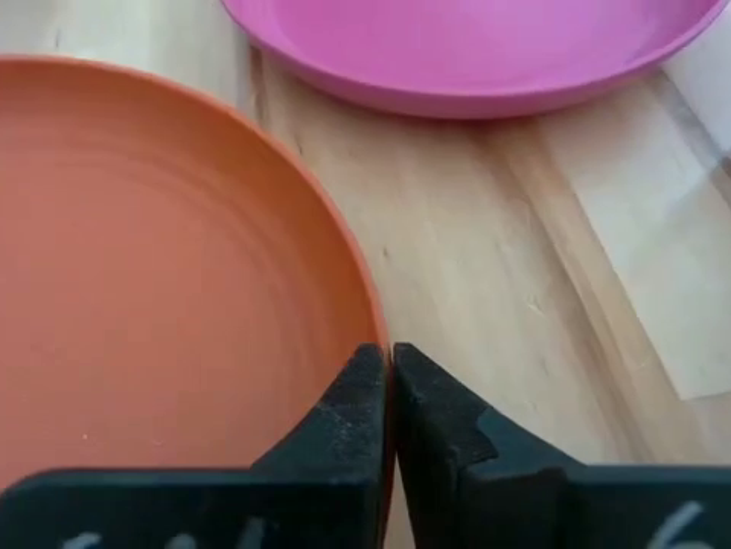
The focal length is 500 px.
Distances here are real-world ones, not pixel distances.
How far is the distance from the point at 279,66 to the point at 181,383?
0.414 ft

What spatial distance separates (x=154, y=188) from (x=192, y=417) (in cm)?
8.2

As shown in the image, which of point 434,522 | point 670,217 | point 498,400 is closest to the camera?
point 434,522

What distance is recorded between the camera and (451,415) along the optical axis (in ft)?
0.238

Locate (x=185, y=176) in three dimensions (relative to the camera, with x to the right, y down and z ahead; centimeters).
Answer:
(-6.3, -3.4, 17.1)

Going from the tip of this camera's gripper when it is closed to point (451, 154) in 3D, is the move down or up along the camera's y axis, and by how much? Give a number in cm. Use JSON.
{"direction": "up", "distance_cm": 6.0}

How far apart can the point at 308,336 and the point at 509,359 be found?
0.056 metres

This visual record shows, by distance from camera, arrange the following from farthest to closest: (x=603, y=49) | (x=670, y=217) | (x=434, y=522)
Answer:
(x=603, y=49) → (x=670, y=217) → (x=434, y=522)

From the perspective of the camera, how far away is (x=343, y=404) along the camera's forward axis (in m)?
0.076

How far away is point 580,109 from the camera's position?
0.587 feet

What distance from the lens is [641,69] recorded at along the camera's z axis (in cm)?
16.1

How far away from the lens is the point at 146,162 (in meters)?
0.173

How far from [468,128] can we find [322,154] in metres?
0.052

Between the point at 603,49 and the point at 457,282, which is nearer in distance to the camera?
the point at 457,282

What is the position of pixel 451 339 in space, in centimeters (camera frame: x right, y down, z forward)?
(2.3, 1.8, 13.7)

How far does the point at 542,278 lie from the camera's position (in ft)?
0.477

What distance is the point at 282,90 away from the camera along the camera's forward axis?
18.8 centimetres

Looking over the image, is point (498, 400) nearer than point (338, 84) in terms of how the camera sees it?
Yes

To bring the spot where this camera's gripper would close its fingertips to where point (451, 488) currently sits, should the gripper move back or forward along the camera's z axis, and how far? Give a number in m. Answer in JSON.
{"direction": "back", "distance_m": 0.046}

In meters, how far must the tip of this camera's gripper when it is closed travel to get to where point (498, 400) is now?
0.036

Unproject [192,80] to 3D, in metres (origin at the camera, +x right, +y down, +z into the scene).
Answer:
(-0.068, -0.076, 0.192)

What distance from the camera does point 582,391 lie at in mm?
129

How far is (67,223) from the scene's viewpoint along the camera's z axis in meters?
0.166

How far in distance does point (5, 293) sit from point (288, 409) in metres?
0.103

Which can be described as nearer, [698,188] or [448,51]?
[698,188]

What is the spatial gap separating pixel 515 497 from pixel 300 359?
10.2 cm

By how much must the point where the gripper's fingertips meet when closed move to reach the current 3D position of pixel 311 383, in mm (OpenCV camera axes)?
(-21, 11, 29)
